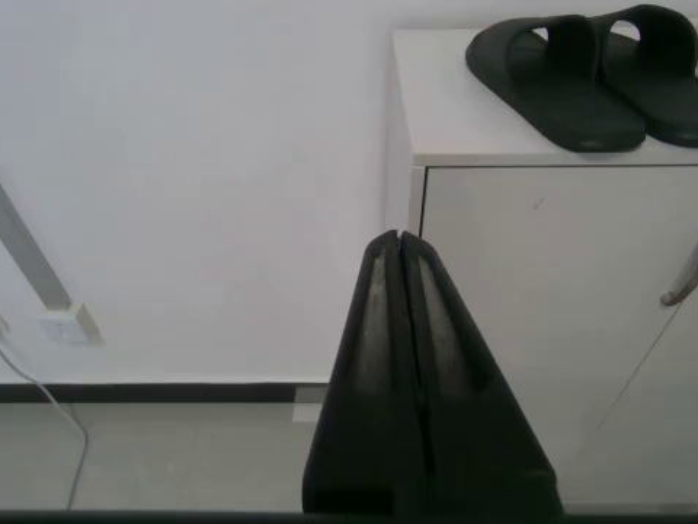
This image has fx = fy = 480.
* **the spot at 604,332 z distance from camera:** 485 mm.
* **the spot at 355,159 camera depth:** 689 mm.
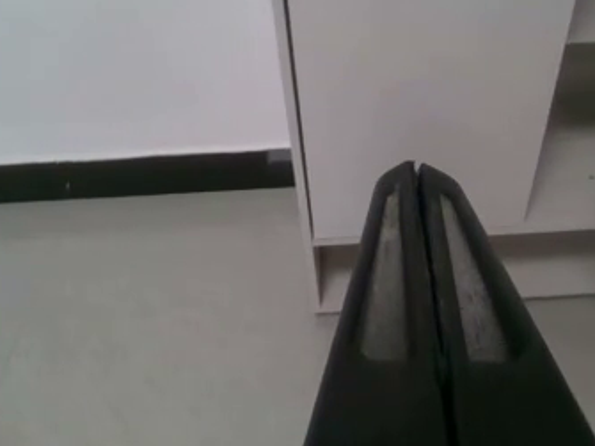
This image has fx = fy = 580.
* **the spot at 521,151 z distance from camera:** 617 mm.
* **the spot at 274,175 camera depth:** 994 mm.
